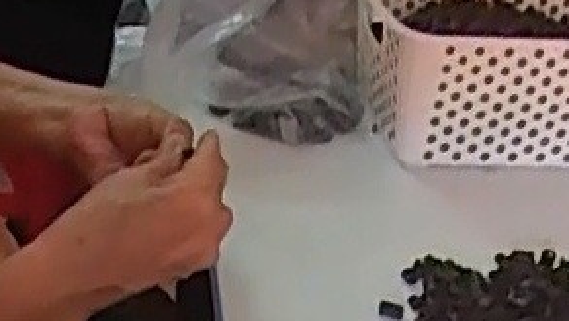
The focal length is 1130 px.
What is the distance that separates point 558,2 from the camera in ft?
3.14

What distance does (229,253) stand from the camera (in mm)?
705

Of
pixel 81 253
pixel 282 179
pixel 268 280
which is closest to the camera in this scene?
pixel 81 253

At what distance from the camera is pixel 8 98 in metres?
0.75

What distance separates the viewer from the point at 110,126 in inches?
26.69

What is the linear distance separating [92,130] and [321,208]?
0.616ft

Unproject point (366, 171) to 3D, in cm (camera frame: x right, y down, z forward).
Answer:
(6.1, 0.8, 83.6)

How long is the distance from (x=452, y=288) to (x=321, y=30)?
38.2 centimetres

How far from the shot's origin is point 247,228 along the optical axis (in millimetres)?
731

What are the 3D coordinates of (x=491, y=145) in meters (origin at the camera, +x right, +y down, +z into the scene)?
(0.153, -0.011, 0.838)

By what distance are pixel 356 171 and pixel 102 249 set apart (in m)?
0.31

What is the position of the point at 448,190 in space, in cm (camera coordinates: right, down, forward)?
(12.0, 2.2, 83.2)

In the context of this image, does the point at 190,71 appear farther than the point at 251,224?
Yes

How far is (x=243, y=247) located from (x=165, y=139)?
0.10 m

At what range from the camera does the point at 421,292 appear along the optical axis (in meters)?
0.70

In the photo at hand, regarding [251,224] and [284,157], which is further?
[284,157]

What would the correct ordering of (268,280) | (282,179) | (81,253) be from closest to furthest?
(81,253) → (268,280) → (282,179)

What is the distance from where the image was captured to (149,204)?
0.58m

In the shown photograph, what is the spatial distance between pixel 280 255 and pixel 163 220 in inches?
6.89

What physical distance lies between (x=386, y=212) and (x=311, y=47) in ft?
0.84

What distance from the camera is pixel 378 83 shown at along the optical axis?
0.88 metres

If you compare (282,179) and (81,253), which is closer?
(81,253)

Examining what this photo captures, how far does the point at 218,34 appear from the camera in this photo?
808 mm
